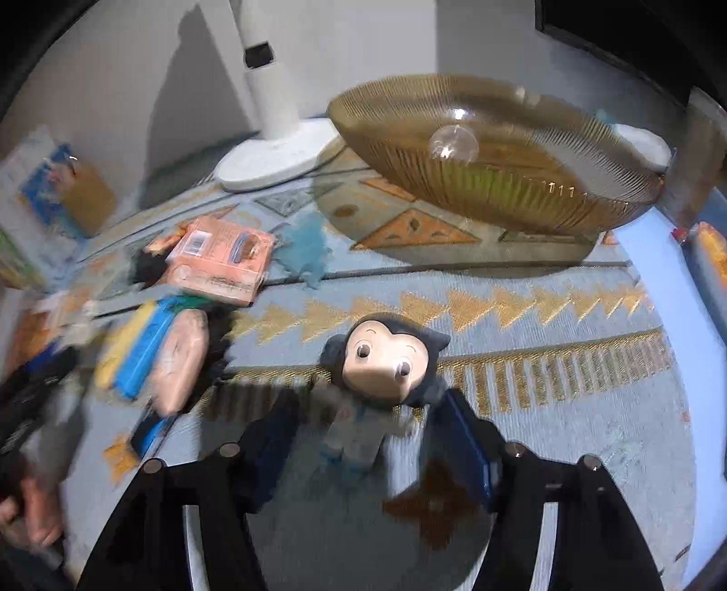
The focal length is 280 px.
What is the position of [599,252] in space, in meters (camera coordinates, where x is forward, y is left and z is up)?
(0.153, -0.175, 0.053)

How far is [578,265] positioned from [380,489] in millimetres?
183

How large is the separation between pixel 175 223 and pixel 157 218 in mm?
60

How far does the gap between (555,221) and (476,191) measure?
0.147ft

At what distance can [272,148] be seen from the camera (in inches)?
10.03

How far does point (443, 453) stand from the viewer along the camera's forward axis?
0.358ft

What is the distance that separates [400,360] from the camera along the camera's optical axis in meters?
0.10

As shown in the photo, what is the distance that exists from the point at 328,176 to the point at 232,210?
0.315 feet

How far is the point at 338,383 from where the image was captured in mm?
110

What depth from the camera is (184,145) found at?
31.5 cm

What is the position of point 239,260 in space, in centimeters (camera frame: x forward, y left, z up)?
(15.1, 7.5, 3.6)

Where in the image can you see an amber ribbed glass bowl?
(495, 154)

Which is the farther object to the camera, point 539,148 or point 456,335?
point 539,148

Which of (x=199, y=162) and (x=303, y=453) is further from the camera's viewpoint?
(x=199, y=162)

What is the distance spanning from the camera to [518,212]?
113mm

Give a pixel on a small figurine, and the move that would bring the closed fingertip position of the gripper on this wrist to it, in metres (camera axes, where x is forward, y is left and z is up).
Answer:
(384,363), offset (-0.030, -0.005, 0.022)

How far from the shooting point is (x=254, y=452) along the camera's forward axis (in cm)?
7.5

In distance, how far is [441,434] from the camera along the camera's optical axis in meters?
0.11

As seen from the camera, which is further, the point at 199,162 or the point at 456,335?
the point at 199,162
